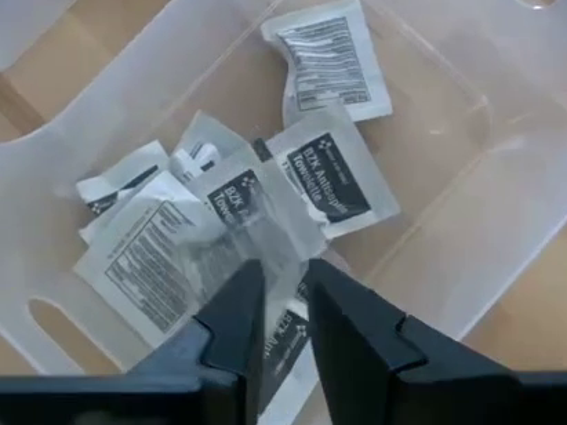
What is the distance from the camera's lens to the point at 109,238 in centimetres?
16.8

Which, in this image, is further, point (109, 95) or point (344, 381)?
point (109, 95)

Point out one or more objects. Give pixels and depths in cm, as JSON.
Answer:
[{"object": "square packet", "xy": [261, 231], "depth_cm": 16.6}]

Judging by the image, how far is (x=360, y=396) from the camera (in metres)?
0.074

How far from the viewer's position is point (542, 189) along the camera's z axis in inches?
8.24

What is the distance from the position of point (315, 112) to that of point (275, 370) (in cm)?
10.1

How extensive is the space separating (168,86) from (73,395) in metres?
0.191

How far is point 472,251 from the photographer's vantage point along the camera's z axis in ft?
0.680

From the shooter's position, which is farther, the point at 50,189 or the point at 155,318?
the point at 50,189

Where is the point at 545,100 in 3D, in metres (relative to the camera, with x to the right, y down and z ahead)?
(0.117, -0.051, 0.209)

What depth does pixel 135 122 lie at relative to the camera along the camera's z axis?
0.203 m

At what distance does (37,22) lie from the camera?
0.202 metres

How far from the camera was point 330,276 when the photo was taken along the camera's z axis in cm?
9.5

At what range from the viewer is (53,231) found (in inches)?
7.87

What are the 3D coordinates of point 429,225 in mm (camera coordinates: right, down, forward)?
(65, 6, 207)

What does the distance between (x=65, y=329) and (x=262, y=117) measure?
0.131 meters

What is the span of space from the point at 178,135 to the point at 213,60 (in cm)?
3.9

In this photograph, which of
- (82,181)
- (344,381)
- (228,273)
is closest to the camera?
(344,381)
